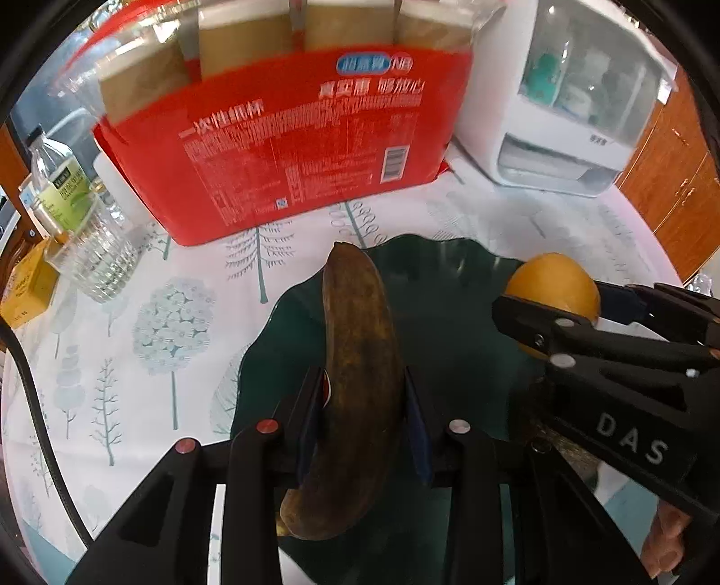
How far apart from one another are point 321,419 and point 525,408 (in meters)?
0.12

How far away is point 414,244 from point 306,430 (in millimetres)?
147

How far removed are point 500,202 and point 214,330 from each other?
291 mm

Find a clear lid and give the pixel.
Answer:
(562, 104)

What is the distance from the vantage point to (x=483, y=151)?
0.24m

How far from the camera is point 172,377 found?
0.537ft

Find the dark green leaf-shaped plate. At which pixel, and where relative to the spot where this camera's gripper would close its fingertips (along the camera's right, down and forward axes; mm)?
(450, 279), offset (64, -52, 55)

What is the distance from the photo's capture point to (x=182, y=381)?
16.3cm

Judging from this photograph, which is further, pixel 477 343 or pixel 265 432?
pixel 477 343

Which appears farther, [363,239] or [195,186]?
[363,239]

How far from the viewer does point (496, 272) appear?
18.2 cm

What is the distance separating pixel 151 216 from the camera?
244 millimetres

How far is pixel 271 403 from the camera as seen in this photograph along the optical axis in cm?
14.3

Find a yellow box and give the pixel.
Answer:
[27, 288]

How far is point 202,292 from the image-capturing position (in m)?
0.20

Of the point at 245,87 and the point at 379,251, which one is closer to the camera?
the point at 245,87

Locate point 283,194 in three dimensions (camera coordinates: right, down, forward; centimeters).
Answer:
(-6.0, -8.9, 20.5)

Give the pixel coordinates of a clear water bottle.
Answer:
(76, 211)

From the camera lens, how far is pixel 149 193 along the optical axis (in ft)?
0.48

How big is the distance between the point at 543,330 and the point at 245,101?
18.6 cm

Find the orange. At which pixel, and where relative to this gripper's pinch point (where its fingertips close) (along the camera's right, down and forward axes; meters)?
[553, 283], offset (0.087, -0.045, -0.029)

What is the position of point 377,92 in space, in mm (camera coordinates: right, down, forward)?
(13, -140, 143)
